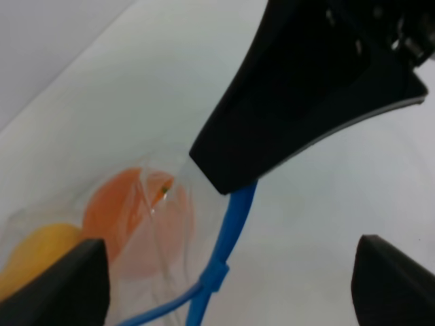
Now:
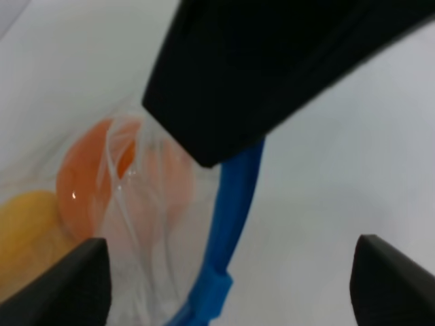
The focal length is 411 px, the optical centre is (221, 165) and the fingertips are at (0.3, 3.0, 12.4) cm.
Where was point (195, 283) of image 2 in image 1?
[205, 269]
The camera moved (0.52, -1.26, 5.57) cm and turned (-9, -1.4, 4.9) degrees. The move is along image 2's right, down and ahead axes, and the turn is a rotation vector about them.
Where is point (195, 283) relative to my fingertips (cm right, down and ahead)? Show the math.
Same point in image 1: (205, 269)
Lens distortion: small
Without the rotation = (205, 269) rotated by (9, 1.4, -4.9) degrees = (221, 203)
Shift in y = 203 - 283 = -80 px
Pixels from centre = 203 - 165 = 38 px
Depth = (focal length * move down - pixels from centre * move ahead) / shift = (411 * (-1.26) - 38 * 5.57) / (-80) = (-517.86 - 211.66) / (-80) = -729.52 / (-80) = 9.1 cm
Right of the camera = (x - centre x) * depth / focal length = (195 - 221) * 9.1 / 411 = -0.6 cm
Down from the camera = (y - centre y) * depth / focal length = (283 - 165) * 9.1 / 411 = 2.6 cm
Offset = (right, down, depth) - fingertips = (-0.6, 2.6, 9.1) - (0.3, 3.0, 12.4) = (-0.9, -0.4, -3.3) cm
Is that point where the fingertips would close? maybe
